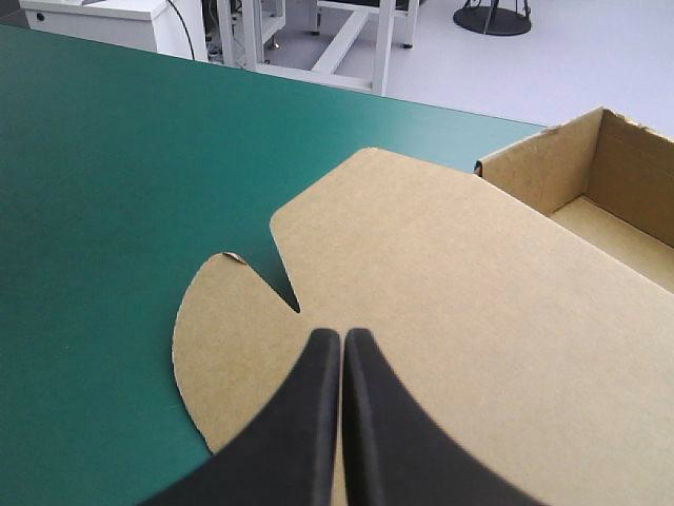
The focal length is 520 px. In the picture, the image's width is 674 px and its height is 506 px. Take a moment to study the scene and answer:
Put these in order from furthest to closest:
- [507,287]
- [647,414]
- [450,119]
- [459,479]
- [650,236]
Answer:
[450,119] > [650,236] > [507,287] > [647,414] > [459,479]

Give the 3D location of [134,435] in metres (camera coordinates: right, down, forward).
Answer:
(-0.129, 0.133, 0.337)

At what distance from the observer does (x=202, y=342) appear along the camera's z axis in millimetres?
386

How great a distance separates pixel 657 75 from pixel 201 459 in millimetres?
3124

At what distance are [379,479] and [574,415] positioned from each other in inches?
9.76

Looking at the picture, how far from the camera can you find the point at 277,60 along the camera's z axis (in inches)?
104.26

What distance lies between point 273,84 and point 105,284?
403 millimetres

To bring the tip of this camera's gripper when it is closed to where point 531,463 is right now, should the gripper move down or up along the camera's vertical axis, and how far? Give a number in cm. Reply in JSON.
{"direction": "down", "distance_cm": 8.4}

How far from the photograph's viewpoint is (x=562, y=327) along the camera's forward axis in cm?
30.6

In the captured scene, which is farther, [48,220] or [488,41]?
[488,41]

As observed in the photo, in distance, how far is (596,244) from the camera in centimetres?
51.8

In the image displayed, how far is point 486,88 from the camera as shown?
251.5 centimetres

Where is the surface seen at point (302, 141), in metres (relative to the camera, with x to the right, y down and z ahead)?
(-0.040, -0.104, 0.625)

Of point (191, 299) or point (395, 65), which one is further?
point (395, 65)

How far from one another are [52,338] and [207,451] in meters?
0.154

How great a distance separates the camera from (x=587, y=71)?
8.917ft

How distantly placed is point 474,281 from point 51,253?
0.359 m

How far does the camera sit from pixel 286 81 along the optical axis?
2.440 feet

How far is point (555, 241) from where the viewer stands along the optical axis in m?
0.349

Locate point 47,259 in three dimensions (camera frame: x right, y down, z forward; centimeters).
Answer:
(-24.8, 2.7, 45.2)

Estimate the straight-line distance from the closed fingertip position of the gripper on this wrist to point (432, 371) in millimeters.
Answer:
198

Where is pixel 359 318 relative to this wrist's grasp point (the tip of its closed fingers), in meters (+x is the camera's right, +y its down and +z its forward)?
(0.014, 0.027, 0.221)

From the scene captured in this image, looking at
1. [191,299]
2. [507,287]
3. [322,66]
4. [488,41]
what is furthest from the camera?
[488,41]

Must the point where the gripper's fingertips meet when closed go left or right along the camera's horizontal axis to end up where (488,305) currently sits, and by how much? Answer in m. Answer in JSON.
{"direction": "right", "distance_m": 0.094}

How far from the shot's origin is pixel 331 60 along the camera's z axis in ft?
7.765

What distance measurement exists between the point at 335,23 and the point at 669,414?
9.769 feet

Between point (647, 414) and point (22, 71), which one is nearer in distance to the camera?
point (647, 414)
